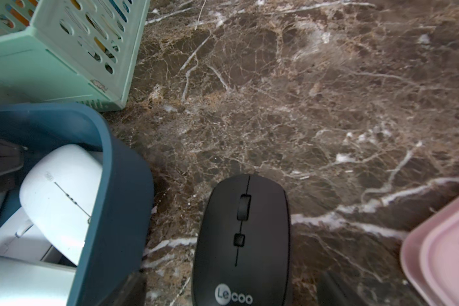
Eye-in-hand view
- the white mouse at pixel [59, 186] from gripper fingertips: 14.0 cm
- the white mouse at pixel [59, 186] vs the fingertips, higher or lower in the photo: higher
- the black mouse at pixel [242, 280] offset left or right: 0.7 cm right
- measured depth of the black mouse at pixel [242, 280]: 11.9 cm
